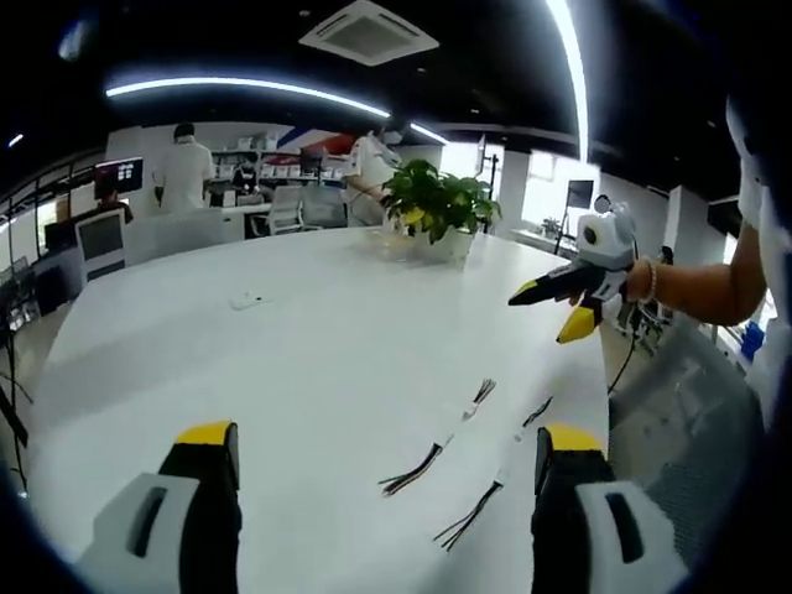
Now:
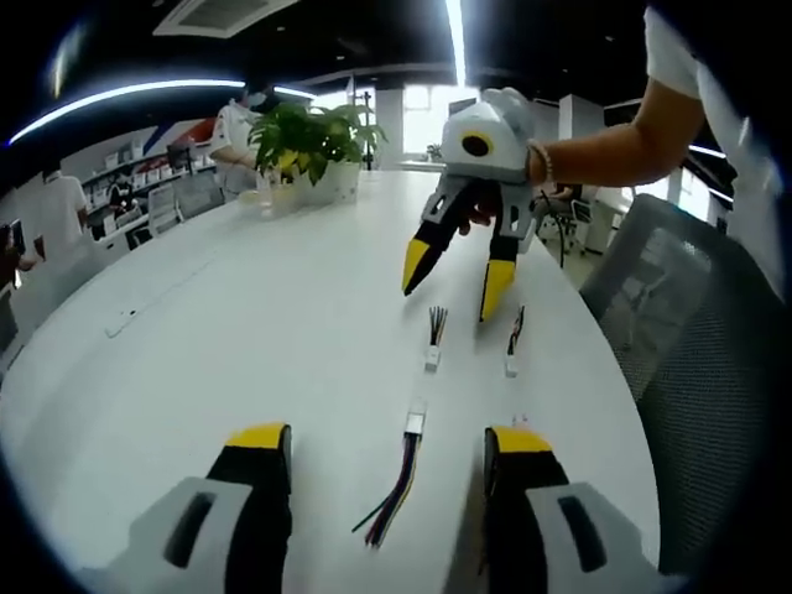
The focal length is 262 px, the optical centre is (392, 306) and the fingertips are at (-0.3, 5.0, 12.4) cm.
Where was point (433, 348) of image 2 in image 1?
[474, 404]
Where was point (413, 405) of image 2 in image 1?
[445, 432]
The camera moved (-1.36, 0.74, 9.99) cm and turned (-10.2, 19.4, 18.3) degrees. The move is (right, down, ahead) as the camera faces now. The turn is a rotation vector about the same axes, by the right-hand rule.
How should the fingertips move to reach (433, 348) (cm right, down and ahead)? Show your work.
Match in image 1: (474, 404)
Lens distortion: too large to triangulate
Depth: about 19.4 cm
Right of the camera = (x - centre x) * depth / focal length = (433 - 392) * 19.4 / 262 = 3.0 cm
Down from the camera = (y - centre y) * depth / focal length = (348 - 306) * 19.4 / 262 = 3.1 cm
Offset = (right, down, depth) - fingertips = (3.0, 3.1, 19.4) - (-0.3, 5.0, 12.4) = (3.3, -1.9, 7.0) cm
Would closing now pinch that exact spot? no
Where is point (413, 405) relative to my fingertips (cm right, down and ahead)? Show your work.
Match in image 1: (445, 432)
Lens distortion: too large to triangulate
Depth: about 15.8 cm
Right of the camera: about 1.3 cm
Down from the camera: about 6.3 cm
Offset = (right, down, depth) - fingertips = (1.3, 6.3, 15.8) - (-0.3, 5.0, 12.4) = (1.6, 1.3, 3.4) cm
Would closing now pinch that exact spot? no
